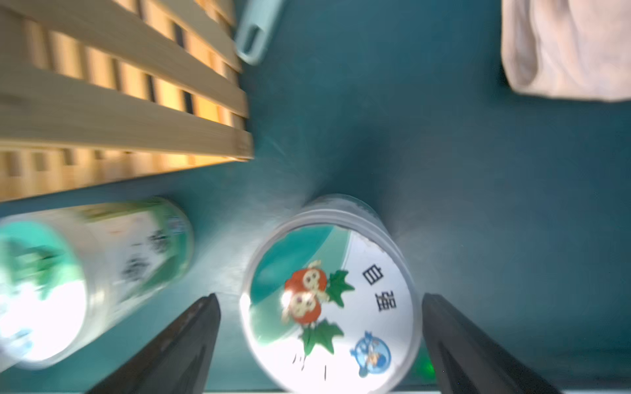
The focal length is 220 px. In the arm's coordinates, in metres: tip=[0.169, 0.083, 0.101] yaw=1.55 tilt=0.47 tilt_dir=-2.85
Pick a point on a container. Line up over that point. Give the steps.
Container: at (329, 307)
Where the gripper would land: (317, 311)
Offset right in the picture ≈ 0.006 m
Offset up in the picture ≈ 0.003 m
Picture right, in the arm's axes = (cos(yaw), sin(yaw)) = (cos(1.55), sin(1.55)) = (0.021, 1.000)
Picture up, in the arm's axes = (-sin(yaw), cos(yaw)) = (-1.000, 0.021)
Move = offset right × picture right + offset up × picture up = 0.006 × (0.021, 1.000) + 0.003 × (-1.000, 0.021) = (-0.003, 0.006) m
New position = tip + move = (0.169, 0.083) + (-0.003, 0.006) = (0.166, 0.089) m
Length of the move = √((-0.003)² + 0.006²) = 0.007 m
Lined up to begin with (within 0.02 m)? 0.007 < 0.02, so yes
